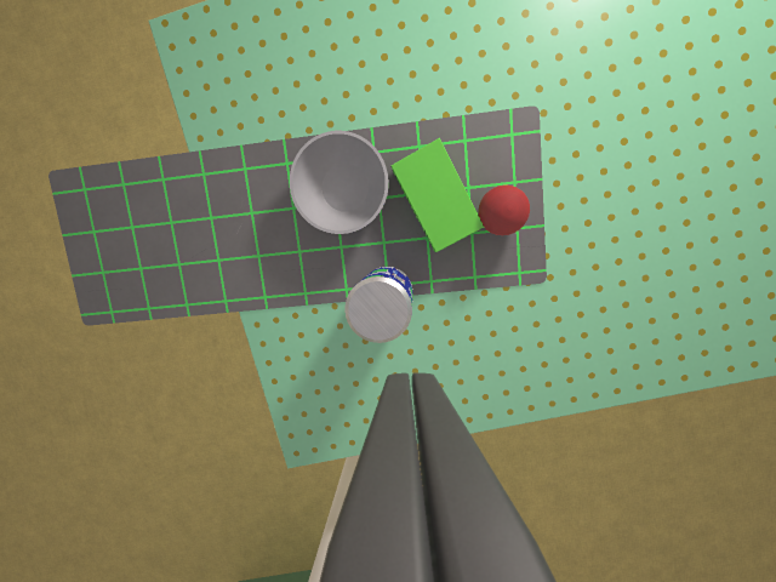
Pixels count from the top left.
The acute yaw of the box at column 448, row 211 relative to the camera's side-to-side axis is 62°.
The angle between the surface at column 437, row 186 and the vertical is 90°.
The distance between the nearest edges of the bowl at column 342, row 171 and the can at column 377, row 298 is 2.0 inches.
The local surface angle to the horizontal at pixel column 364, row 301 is 0°.
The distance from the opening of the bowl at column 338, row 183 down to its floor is 1.6 inches.
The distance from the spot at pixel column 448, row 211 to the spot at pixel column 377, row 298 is 5.6 inches.
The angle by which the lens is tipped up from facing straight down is 10°.
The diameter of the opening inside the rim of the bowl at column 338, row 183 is 4.2 inches.
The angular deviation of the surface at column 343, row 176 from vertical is 90°.
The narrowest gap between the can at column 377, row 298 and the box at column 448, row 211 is 1.8 inches.
